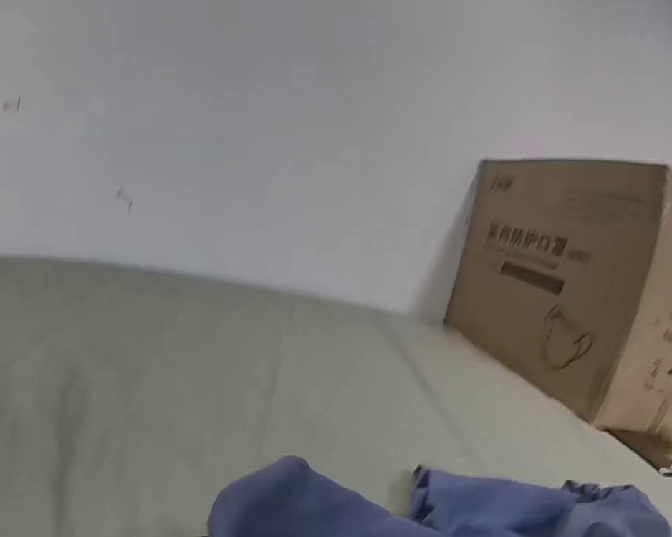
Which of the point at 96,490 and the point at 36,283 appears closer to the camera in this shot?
the point at 96,490

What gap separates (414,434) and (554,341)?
562mm

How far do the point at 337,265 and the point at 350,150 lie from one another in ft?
0.996

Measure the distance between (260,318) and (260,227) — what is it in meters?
0.384

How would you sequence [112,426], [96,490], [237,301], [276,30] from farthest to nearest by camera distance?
1. [276,30]
2. [237,301]
3. [112,426]
4. [96,490]

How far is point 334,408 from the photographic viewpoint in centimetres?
40.8

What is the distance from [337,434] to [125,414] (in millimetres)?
191

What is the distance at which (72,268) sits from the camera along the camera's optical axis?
2.499ft

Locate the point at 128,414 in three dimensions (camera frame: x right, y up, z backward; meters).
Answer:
(-0.167, -0.116, -0.285)

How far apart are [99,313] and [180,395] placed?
26.1cm

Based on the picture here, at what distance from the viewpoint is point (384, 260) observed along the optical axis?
113.8cm

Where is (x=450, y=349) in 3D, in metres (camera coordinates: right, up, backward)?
(0.254, -0.164, -0.871)

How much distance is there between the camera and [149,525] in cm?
17.7

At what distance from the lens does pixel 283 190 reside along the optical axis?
101.8cm

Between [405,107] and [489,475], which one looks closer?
[489,475]

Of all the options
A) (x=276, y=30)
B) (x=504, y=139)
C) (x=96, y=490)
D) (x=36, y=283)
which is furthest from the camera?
(x=504, y=139)

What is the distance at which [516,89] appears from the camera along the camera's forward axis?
119.0 cm

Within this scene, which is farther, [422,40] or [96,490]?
[422,40]

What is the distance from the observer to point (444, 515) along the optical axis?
0.795 feet

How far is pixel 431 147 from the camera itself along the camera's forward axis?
3.707 ft

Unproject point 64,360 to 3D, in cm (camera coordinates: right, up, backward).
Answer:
(-27.3, -8.5, -33.9)

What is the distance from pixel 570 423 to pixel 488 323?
431 millimetres

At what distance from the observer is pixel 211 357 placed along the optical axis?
456mm
